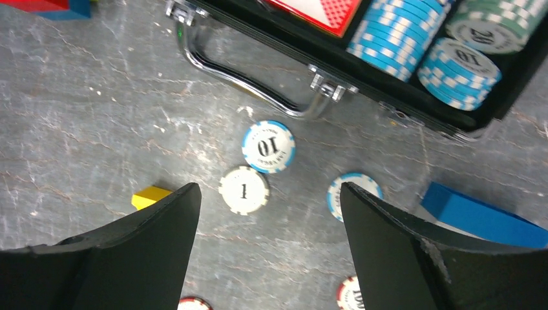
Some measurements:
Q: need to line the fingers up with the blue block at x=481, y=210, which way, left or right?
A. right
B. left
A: A
